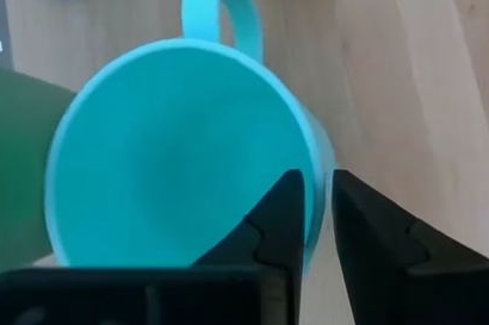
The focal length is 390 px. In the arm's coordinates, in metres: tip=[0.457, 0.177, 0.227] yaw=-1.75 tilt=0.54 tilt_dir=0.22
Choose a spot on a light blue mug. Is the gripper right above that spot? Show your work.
Light blue mug: at (174, 156)
Where the gripper would land: (357, 184)
Error right in the image ≈ -0.060 m
Error up in the image ≈ 0.012 m
Image right, in the arm's axes = (cos(yaw), sin(yaw)) = (cos(-1.75), sin(-1.75)) = (-0.178, -0.984)
Image up, in the arm's axes = (-sin(yaw), cos(yaw)) = (0.984, -0.178)
Move = error right × image right + error up × image up = -0.060 × (-0.178, -0.984) + 0.012 × (0.984, -0.178) = (0.022, 0.057) m
New position = tip + move = (0.457, 0.177) + (0.022, 0.057) = (0.479, 0.234) m
Distance to move = √(0.022² + 0.057²) = 0.061 m
Lined up (within 0.02 m)? 0.061 ≥ 0.02, so no
